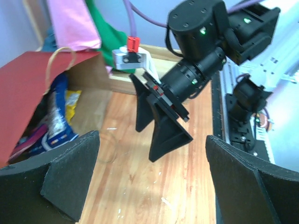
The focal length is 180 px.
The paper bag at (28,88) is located 33 cm from the end effector's fingertips.
